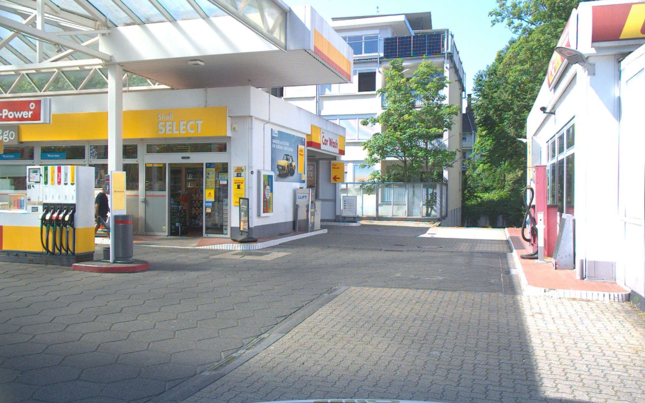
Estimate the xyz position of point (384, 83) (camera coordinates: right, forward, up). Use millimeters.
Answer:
(3485, 33510, 6740)

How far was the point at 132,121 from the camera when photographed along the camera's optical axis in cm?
1640

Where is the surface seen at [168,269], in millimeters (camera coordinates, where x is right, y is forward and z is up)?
(-3139, 10690, -1345)

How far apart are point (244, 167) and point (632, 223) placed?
397 inches

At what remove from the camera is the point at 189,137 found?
1613 centimetres

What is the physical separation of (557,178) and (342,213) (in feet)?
41.4

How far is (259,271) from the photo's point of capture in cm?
1055

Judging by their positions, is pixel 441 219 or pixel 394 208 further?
pixel 394 208

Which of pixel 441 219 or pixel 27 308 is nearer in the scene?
pixel 27 308

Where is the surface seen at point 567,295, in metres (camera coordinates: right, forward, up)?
(3.60, 8.15, -1.40)

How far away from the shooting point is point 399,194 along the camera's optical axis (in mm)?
29779

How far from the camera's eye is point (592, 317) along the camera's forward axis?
22.8 feet

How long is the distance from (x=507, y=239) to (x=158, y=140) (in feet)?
38.9

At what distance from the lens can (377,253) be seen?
1365 cm

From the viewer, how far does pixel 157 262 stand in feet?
38.2

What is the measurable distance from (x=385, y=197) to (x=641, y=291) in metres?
25.3

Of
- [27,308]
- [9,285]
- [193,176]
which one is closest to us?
[27,308]

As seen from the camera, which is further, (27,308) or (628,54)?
(628,54)

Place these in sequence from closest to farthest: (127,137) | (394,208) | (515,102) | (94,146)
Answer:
1. (127,137)
2. (94,146)
3. (394,208)
4. (515,102)

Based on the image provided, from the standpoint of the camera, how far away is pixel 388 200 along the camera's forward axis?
33.0 meters

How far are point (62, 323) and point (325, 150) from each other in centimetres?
1645

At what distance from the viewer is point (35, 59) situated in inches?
646

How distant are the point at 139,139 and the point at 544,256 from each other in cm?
1196
